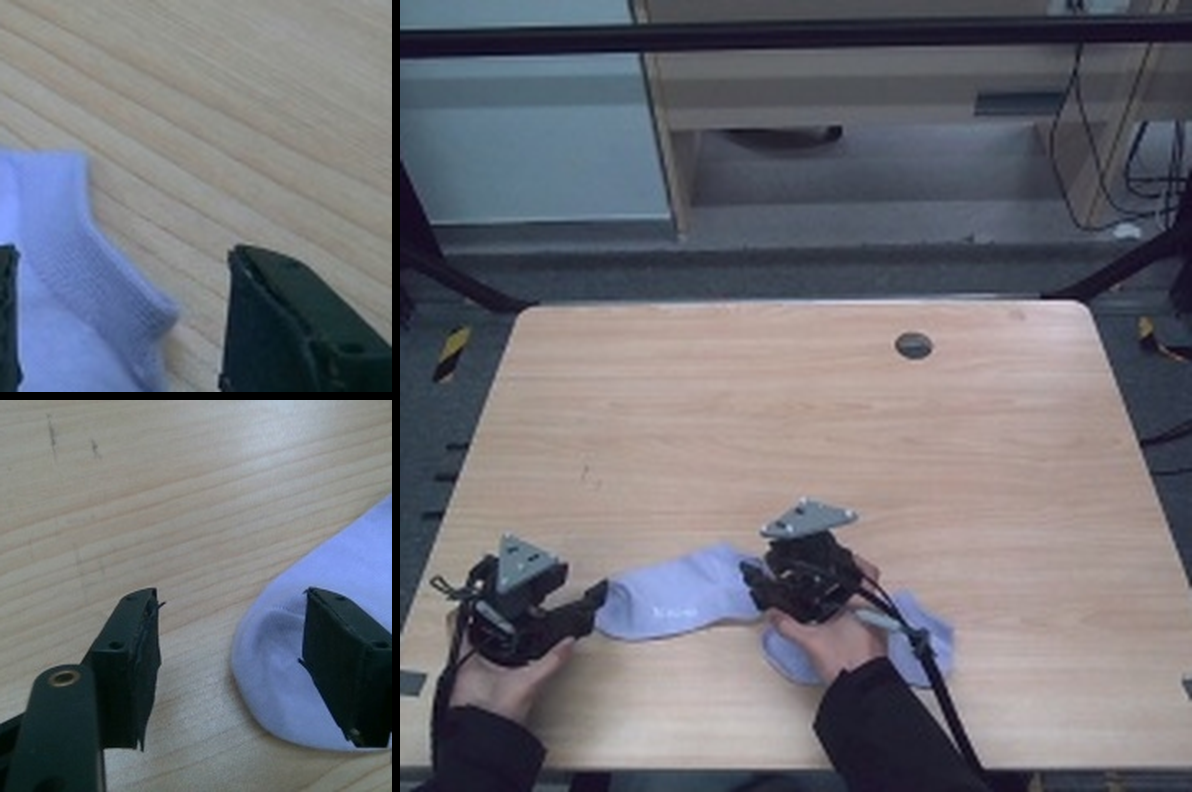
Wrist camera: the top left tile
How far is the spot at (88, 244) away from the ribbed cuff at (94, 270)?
Approx. 0.6 cm.
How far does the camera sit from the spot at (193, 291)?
Approx. 14.4 cm.
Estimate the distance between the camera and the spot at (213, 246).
Approx. 15.2 cm.
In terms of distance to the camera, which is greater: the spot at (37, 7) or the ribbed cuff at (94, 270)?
The spot at (37, 7).
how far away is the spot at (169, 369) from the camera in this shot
Approx. 13.3 cm.
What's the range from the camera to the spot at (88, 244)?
Approx. 13.6 cm.
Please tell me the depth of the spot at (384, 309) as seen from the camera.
Approx. 14.5 cm.
